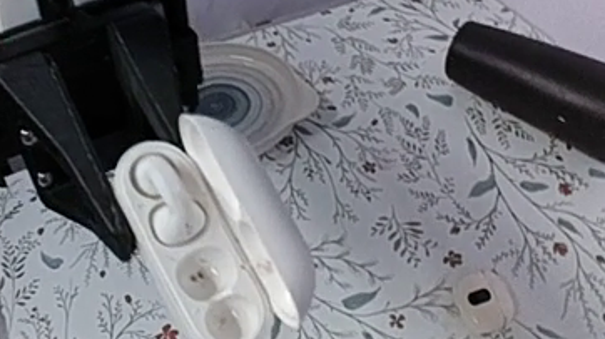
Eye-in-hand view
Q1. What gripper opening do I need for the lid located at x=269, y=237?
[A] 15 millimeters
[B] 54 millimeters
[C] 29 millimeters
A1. A

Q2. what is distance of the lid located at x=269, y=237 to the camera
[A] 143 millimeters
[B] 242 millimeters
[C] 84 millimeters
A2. A

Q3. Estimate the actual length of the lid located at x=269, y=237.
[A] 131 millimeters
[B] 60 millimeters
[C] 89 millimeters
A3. B

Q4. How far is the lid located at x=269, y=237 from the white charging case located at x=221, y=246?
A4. 16 millimeters

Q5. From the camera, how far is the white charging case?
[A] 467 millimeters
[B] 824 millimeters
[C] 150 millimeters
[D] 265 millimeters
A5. C

